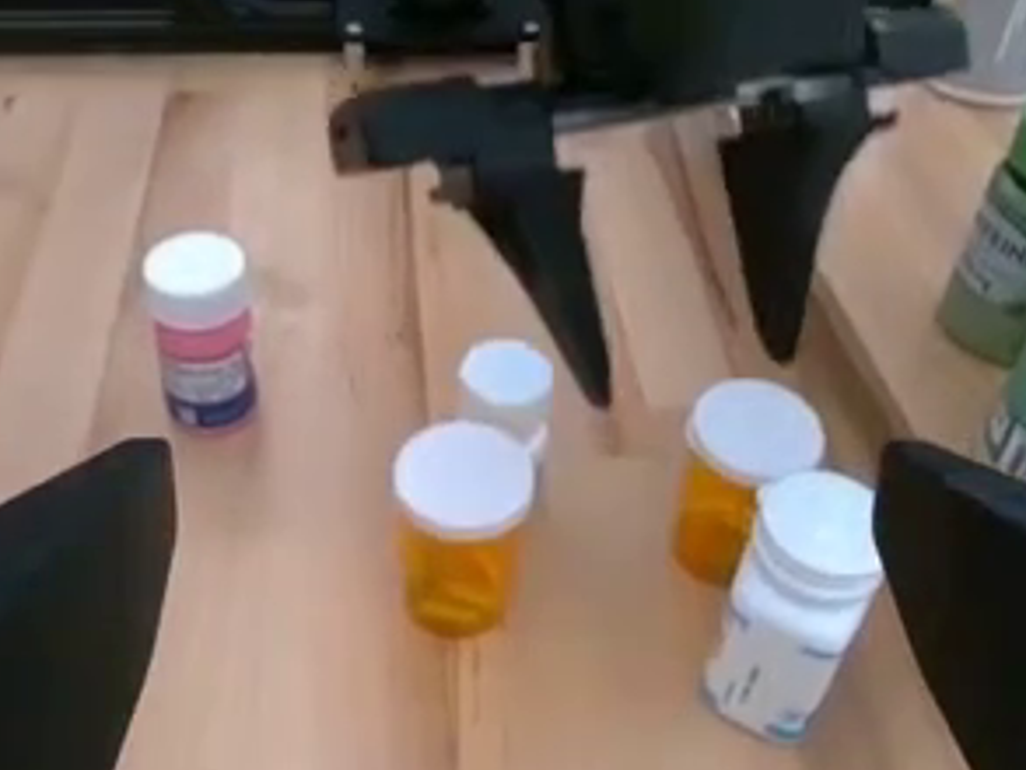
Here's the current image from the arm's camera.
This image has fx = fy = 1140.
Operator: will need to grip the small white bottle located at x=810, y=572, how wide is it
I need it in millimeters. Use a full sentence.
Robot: Width-wise, the small white bottle located at x=810, y=572 comes in at 38 mm.
